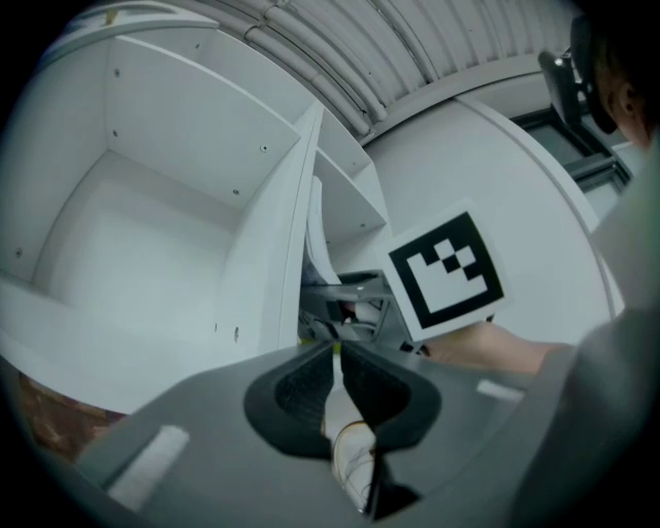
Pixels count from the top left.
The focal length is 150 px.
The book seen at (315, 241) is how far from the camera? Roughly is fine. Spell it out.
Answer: seventeen centimetres
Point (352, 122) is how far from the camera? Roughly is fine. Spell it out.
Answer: eighty-one centimetres
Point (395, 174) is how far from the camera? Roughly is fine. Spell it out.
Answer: eighty-six centimetres
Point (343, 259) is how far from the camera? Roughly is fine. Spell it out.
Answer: forty-six centimetres
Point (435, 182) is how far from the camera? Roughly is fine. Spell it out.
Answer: sixty-six centimetres
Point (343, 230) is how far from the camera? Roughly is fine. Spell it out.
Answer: forty-three centimetres
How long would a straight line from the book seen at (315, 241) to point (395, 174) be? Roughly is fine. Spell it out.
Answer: ninety-six centimetres
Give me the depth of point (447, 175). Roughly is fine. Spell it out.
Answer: sixty-two centimetres
